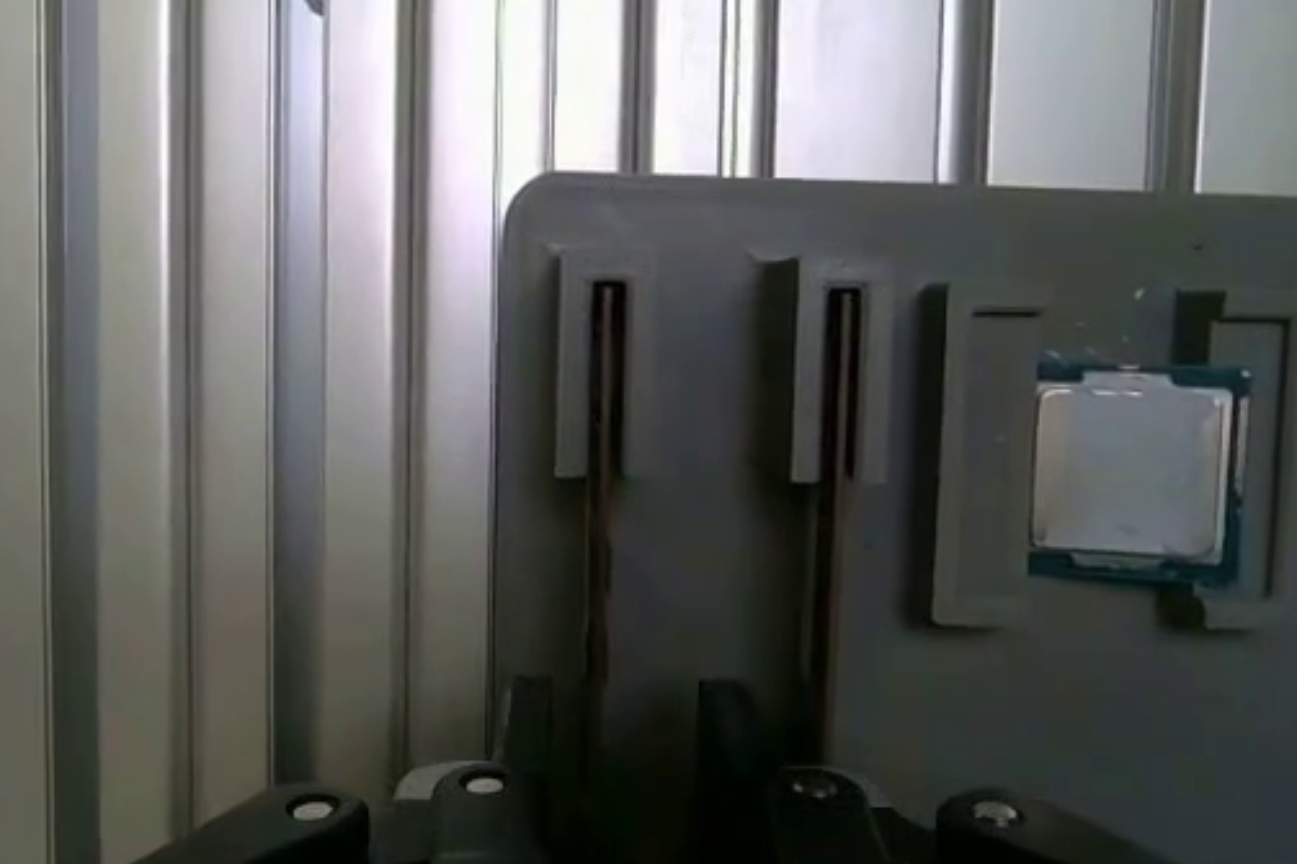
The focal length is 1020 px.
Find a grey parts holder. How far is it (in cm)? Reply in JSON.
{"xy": [826, 346], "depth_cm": 16.0}
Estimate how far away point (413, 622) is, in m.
0.187
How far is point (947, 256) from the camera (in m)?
0.175
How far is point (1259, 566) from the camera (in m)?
0.173
